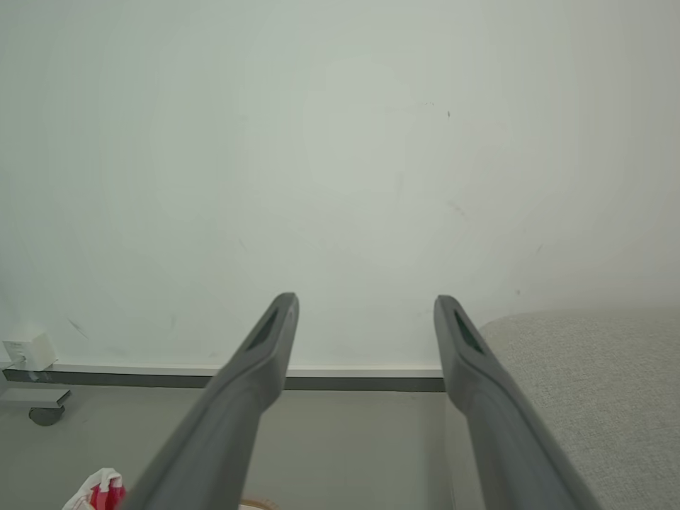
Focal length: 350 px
<question>What is the depth value of the spot at pixel x=664, y=462?</question>
<answer>8.2 in</answer>
<question>Camera distance of the spot at pixel x=22, y=174?</question>
<answer>29.9 in</answer>
<question>depth from camera for the spot at pixel x=569, y=188</question>
<answer>23.2 in</answer>
<question>Length of the straight line joining the spot at pixel x=664, y=462 and the spot at pixel x=216, y=488?</question>
<answer>12.3 in</answer>
